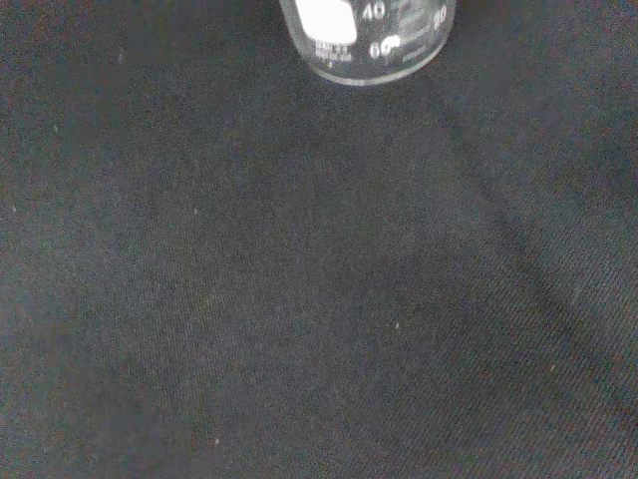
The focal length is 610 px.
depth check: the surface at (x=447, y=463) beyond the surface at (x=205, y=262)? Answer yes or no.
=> No
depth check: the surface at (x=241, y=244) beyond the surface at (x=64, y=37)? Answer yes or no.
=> No
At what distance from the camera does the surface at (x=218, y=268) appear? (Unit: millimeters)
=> 153mm
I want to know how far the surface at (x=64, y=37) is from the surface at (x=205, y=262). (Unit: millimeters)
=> 118mm
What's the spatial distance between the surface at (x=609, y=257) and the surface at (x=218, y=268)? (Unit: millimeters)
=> 91mm
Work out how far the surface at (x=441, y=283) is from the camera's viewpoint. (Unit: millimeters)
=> 139mm
